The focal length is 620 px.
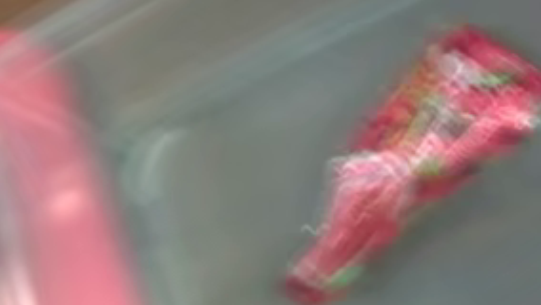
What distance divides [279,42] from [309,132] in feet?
0.145

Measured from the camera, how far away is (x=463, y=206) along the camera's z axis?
0.878 ft

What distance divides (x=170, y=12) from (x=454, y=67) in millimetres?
126

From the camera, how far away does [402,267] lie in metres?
0.267

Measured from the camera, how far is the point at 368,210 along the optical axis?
270 mm

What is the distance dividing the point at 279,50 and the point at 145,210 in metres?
0.099

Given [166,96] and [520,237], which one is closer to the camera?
[520,237]

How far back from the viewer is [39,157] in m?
0.308

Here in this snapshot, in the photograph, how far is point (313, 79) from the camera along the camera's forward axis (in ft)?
0.955

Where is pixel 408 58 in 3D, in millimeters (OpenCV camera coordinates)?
(61, -42, 285)

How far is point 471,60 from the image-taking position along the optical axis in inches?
10.85

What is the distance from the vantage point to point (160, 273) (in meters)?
0.287

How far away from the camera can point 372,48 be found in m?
0.288

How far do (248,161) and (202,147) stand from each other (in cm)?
2.4

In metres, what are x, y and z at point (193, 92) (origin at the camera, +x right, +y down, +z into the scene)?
(-0.038, -0.029, 0.297)

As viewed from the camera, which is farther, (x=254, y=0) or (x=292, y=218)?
(x=292, y=218)

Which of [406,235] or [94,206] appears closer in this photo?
[406,235]

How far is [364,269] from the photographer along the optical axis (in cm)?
27.0

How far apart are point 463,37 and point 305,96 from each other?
7.3 centimetres

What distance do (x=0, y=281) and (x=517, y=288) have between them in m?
0.240

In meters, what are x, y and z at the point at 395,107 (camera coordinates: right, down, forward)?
(0.054, -0.019, 0.279)
